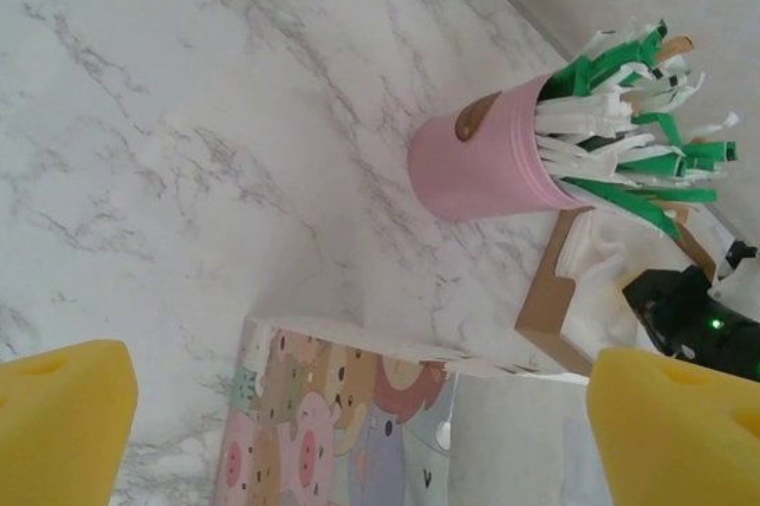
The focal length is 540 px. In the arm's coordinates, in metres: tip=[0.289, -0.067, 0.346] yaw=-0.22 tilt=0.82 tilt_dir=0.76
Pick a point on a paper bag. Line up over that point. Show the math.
Paper bag: at (357, 434)
Where the gripper would land: (121, 302)
Gap right in the picture ~ 0.077 m
Gap up in the picture ~ -0.050 m
Picture right, in the arm's axes = (cos(yaw), sin(yaw)) = (cos(-0.22), sin(-0.22)) = (0.976, -0.218)
Picture up, in the arm's axes = (-sin(yaw), cos(yaw)) = (0.218, 0.976)
Move = gap right * picture right + gap up * picture up = 0.077 * (0.976, -0.218) + (-0.050) * (0.218, 0.976) = (0.064, -0.066) m
Target = tip + move = (0.289, -0.067) + (0.064, -0.066) = (0.353, -0.133) m
Length of the move = sqrt(0.064**2 + (-0.066)**2) = 0.092 m
Lined up before moving (within 0.02 m)? 0.092 >= 0.02, so no
